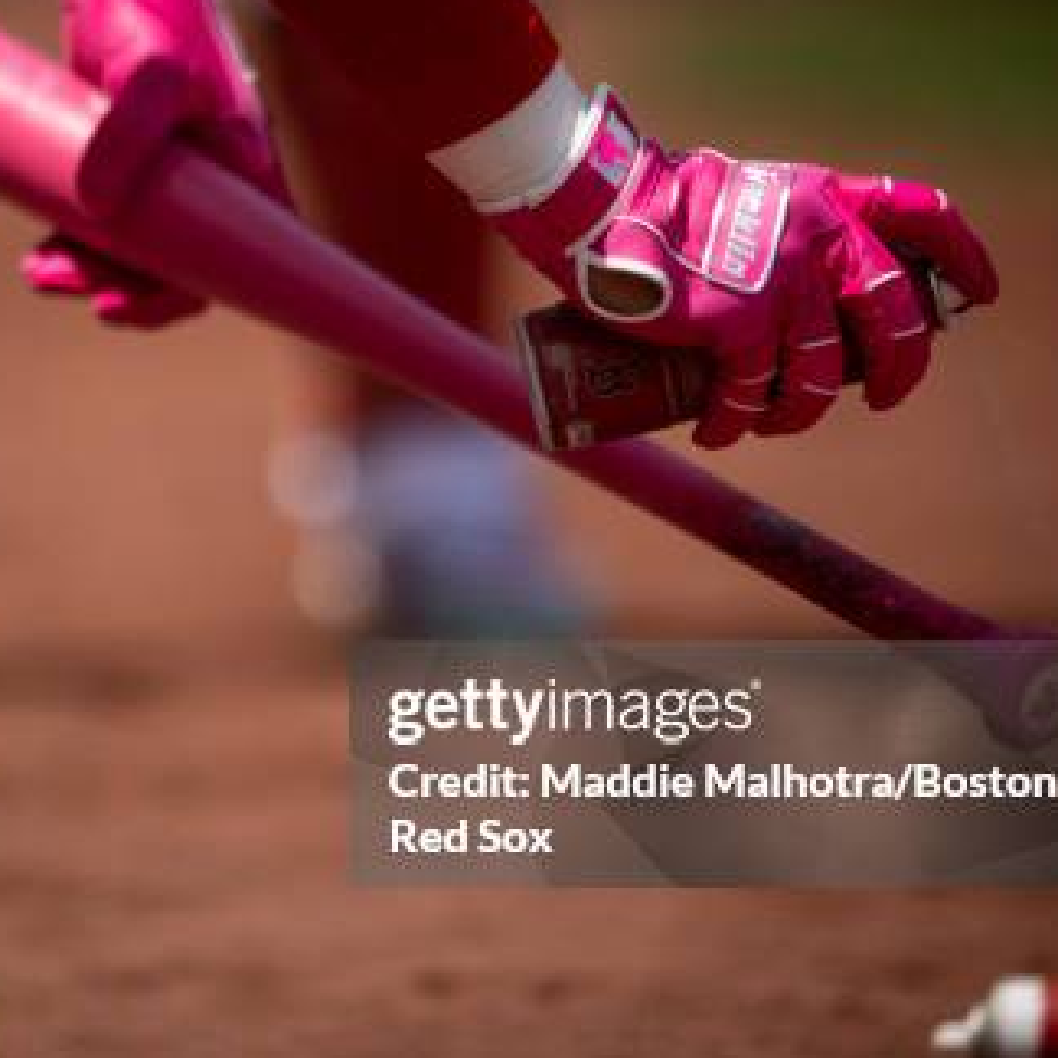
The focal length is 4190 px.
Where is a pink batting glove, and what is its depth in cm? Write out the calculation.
Pixel: (749, 266)
Opposite edges: (494, 207), (991, 298)
Apparent size = √((991 − 494)² + (298 − 207)²) = 505 px
True size ≈ 20.1 cm
Depth = focal length × true size ÷ apparent size = 4190 × 20.1 ÷ 505 = 166.8 cm
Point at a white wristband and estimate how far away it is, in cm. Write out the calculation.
Pixel: (520, 148)
Opposite edges: (462, 191), (589, 99)
Apparent size = √((589 − 462)² + (191 − 99)²) = 157 px
True size ≈ 6.2 cm
Depth = focal length × true size ÷ apparent size = 4190 × 6.2 ÷ 157 = 165.5 cm
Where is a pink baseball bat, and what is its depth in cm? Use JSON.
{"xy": [256, 259], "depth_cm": 186.5}
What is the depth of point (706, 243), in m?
1.656
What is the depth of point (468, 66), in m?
1.645
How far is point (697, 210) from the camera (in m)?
1.664
